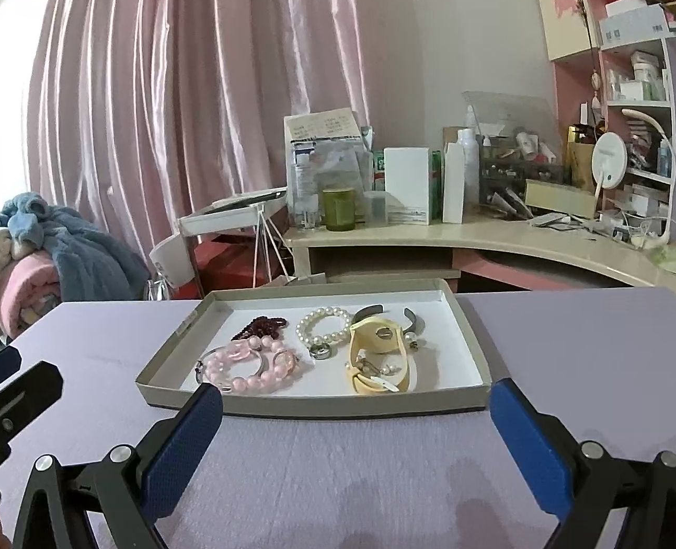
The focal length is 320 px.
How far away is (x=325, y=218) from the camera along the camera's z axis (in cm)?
74.4

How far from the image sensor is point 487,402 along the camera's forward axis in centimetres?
21.4

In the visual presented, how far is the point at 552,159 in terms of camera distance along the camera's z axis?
0.836 m

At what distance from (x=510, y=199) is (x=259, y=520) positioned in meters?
0.914

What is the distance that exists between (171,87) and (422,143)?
0.872 meters

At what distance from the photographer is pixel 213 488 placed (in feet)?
0.551

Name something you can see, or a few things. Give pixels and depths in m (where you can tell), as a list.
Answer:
- grey cuff (413, 318): 0.329 m
- pale yellow strap (384, 354): 0.291 m
- crowded desk (462, 245): 0.644 m
- dark red bead strand (261, 326)
- pearl bracelet (324, 328)
- pink bead bracelet (253, 368)

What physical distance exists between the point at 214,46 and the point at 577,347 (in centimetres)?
124.7

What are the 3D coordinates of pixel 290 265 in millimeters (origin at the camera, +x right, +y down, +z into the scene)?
(-109, -22, 734)

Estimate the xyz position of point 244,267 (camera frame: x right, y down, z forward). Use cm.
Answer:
(-22.5, -1.9, 75.9)

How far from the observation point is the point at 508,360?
0.258 m

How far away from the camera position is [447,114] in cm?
93.9

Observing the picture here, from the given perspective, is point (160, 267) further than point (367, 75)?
No

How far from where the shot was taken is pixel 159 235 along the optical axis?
106.4 cm

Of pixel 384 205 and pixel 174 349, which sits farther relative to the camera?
pixel 384 205

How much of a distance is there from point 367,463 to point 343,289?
228mm

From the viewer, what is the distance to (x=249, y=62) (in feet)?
2.787

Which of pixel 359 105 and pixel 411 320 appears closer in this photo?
pixel 411 320
